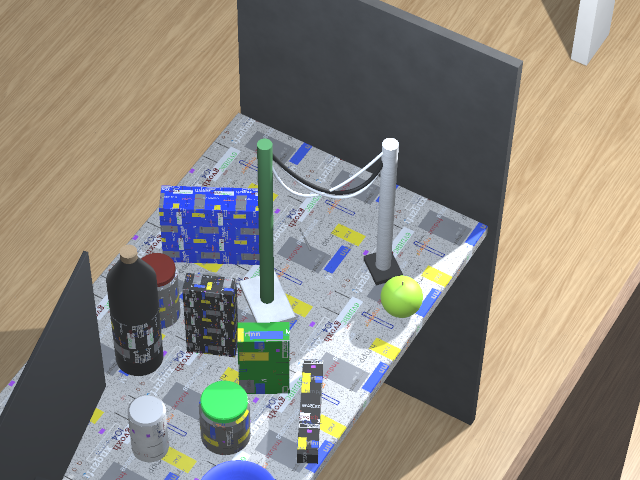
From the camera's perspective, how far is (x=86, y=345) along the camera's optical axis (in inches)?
123.54

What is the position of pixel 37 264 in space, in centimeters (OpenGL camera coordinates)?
(-67.4, -5.8, -458.7)

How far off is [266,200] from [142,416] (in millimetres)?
432

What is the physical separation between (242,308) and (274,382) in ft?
0.68

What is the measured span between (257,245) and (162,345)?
0.901 ft

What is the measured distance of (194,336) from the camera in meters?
3.50

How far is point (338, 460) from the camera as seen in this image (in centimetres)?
425.3

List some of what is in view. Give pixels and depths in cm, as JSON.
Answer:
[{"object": "jar", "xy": [224, 418], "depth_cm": 331.3}, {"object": "box", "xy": [210, 224], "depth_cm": 357.8}]

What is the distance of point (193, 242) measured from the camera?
362.1cm

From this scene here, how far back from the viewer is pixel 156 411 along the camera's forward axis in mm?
3312

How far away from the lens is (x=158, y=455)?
3.38 metres

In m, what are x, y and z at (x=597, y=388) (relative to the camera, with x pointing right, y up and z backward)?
(0.484, -0.259, -3.354)

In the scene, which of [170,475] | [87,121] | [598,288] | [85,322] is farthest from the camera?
[87,121]

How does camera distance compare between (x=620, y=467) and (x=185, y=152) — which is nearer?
(x=620, y=467)

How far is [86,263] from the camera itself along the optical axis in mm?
3027

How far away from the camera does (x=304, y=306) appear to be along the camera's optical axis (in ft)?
11.84

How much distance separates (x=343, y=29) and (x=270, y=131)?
36.6cm

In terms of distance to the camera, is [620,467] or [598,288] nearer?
[620,467]
